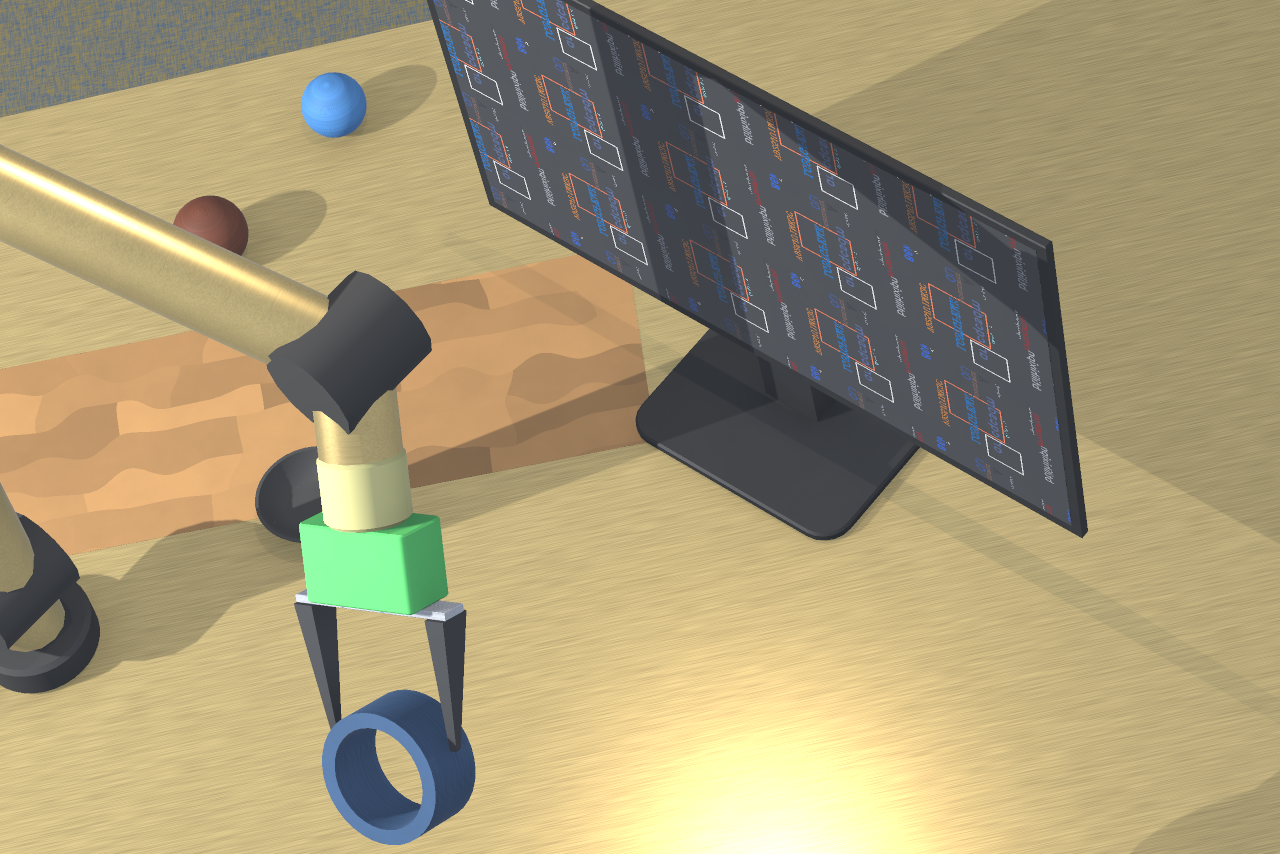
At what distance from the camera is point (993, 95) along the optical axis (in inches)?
140.26

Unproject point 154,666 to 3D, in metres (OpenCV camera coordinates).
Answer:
(-0.400, 0.197, 3.364)

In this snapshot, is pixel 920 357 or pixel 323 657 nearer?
pixel 323 657

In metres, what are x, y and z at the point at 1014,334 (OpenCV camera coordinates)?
(0.276, -0.068, 3.012)

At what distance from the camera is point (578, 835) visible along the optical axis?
3.211 meters

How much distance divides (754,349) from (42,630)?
0.625 meters

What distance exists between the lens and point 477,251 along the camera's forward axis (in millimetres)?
3555

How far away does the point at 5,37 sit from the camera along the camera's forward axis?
5.035 metres

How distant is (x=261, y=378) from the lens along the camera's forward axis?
351.3 centimetres

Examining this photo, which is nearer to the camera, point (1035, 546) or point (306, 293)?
point (306, 293)

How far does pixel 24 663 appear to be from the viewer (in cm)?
334.3

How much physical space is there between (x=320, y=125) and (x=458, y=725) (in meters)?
0.934

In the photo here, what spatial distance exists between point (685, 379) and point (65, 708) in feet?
1.910

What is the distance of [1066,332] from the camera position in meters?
3.409

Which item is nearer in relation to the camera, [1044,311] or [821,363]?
[1044,311]

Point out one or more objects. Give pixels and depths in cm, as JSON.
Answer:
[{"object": "monitor", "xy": [777, 266], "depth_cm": 319.1}]

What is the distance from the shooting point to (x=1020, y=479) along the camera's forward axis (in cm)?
318.7

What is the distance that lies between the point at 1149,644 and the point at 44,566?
2.907ft
